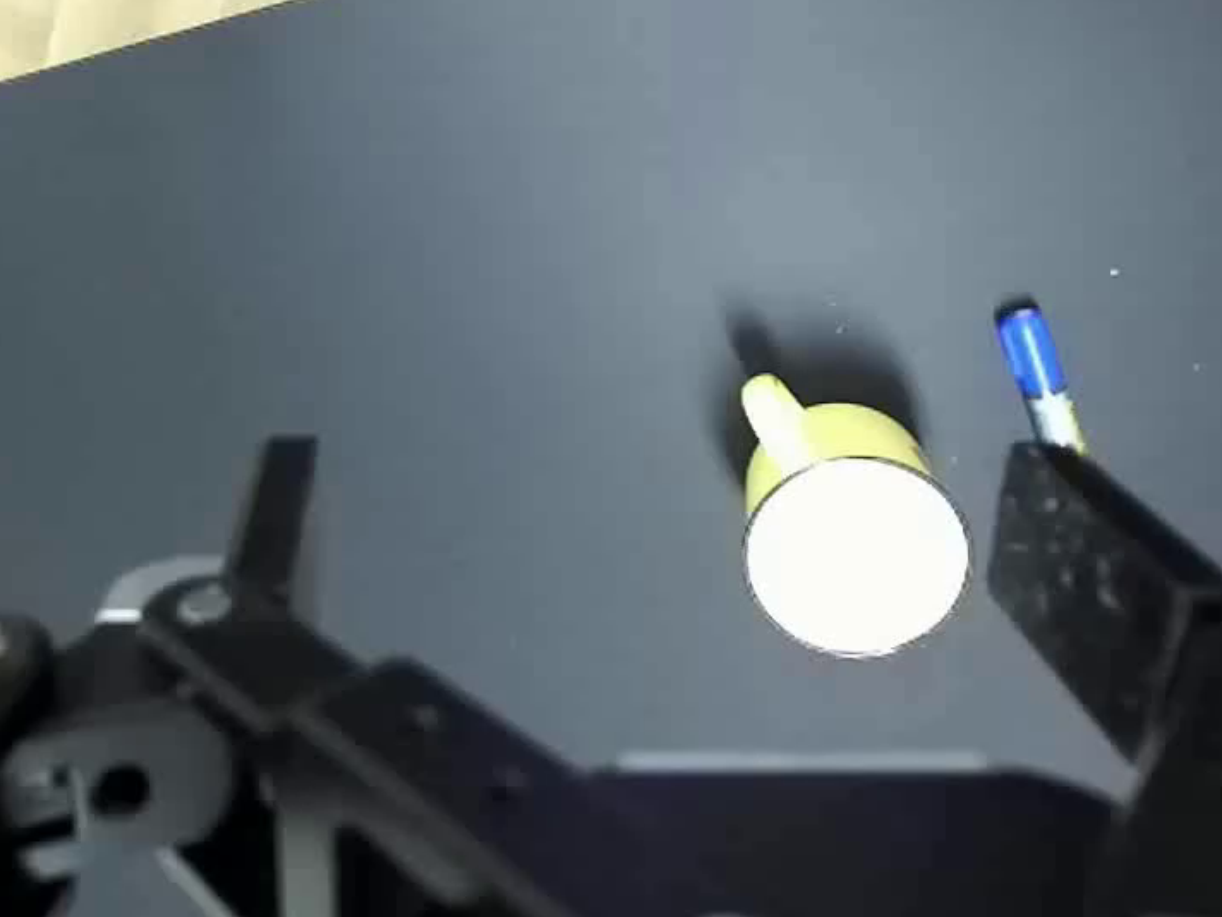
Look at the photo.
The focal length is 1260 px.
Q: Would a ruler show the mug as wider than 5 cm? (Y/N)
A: Y
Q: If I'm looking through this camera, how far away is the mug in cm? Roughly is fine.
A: 54
